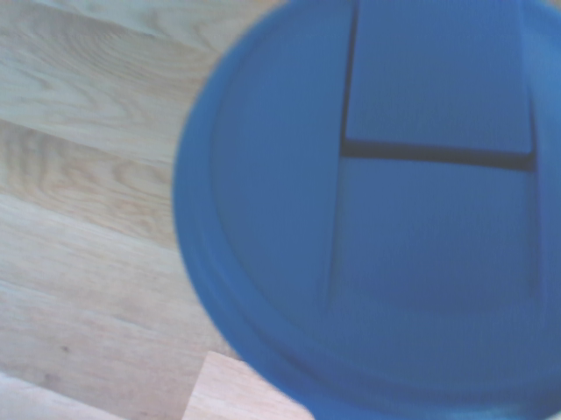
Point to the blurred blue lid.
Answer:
(385, 220)

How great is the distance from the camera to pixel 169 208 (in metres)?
0.350

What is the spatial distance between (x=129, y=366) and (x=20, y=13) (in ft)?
0.912

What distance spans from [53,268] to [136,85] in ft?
0.459

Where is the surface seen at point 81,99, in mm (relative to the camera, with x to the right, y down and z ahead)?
(-142, -75, 378)

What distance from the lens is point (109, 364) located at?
12.34 inches

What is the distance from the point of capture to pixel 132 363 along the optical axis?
31.4 centimetres

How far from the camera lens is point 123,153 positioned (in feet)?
1.192

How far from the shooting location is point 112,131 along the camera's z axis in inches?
14.53

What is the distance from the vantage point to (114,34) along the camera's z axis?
39.9 cm

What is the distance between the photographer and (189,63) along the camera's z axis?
390 mm

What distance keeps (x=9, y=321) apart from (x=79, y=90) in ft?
0.538

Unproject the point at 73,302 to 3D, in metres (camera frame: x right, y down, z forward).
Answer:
(-0.127, 0.059, 0.326)

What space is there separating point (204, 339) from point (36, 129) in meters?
0.187

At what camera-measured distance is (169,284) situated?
331 millimetres
